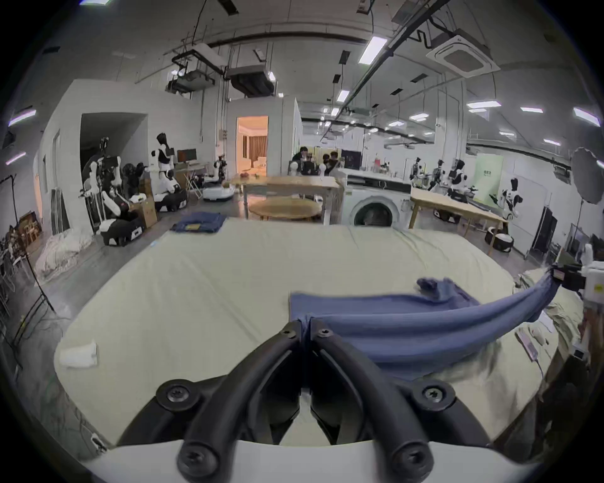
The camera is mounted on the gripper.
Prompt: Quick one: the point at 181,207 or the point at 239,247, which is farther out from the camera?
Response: Looks like the point at 181,207.

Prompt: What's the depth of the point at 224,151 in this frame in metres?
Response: About 5.38 meters.

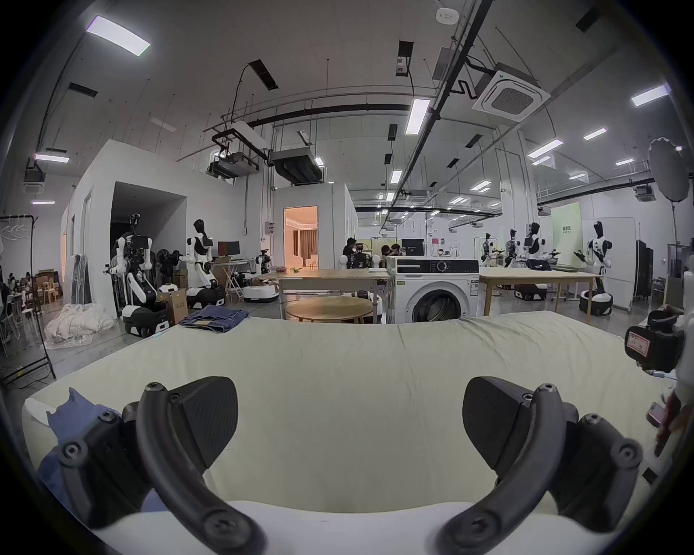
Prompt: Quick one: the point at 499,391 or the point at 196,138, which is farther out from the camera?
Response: Looks like the point at 196,138.

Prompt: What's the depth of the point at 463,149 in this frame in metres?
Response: About 6.41 meters.

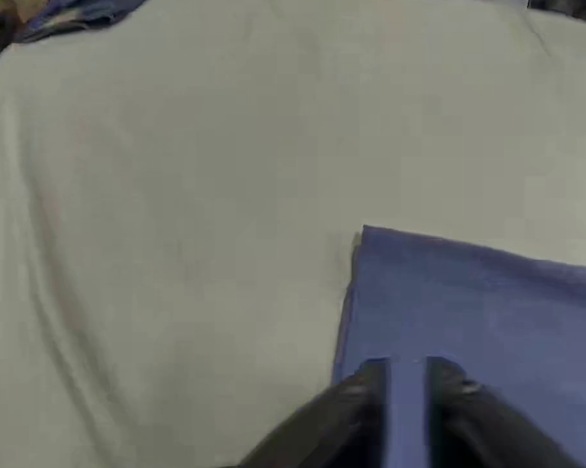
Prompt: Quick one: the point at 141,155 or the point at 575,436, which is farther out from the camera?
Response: Looks like the point at 141,155.

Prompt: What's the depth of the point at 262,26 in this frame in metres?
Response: About 0.45 meters.

